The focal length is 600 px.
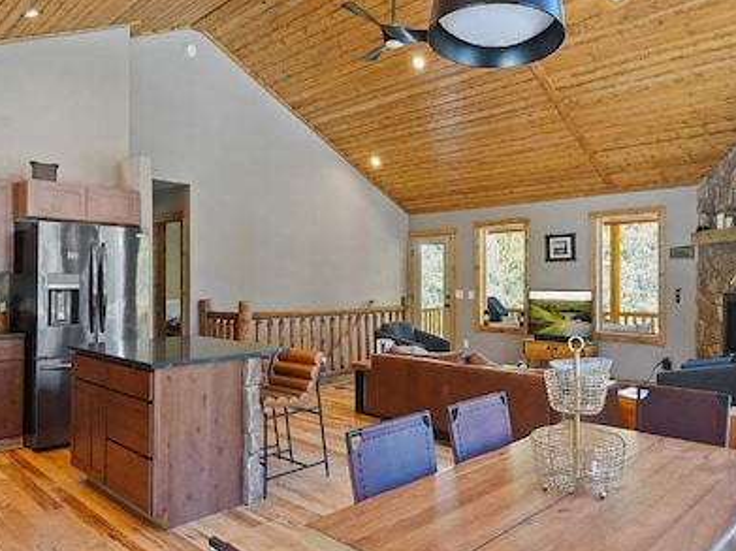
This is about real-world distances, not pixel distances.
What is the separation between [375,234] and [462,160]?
2055 millimetres

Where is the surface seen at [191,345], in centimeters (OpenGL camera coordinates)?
(-114, -46, -413)

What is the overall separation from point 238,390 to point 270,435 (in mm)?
2003

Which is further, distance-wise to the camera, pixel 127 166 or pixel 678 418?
pixel 127 166

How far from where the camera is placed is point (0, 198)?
5.36m

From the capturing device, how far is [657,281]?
24.0ft

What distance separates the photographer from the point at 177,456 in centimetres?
354

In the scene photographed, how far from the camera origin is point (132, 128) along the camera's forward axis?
7076mm

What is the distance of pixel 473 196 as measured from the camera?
8915 millimetres

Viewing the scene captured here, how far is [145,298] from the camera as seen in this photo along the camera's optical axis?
587cm

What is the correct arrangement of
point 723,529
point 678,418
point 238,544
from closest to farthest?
1. point 723,529
2. point 678,418
3. point 238,544

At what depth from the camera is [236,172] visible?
795 centimetres

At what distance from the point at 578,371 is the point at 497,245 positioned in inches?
302

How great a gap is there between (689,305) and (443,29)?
6.15 m

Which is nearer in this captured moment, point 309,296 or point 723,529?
point 723,529

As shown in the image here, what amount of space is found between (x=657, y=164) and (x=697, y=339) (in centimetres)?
214

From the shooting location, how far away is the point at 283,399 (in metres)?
4.20

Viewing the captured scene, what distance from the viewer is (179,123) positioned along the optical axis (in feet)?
24.3

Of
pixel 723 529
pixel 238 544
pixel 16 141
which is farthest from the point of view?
pixel 16 141

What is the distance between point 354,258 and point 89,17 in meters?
4.67

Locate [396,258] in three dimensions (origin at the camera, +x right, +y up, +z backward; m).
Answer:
(0.50, 0.27, -9.87)

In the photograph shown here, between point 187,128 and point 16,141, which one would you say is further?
point 187,128

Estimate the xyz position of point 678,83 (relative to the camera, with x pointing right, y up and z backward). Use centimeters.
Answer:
(296, 183, -544)
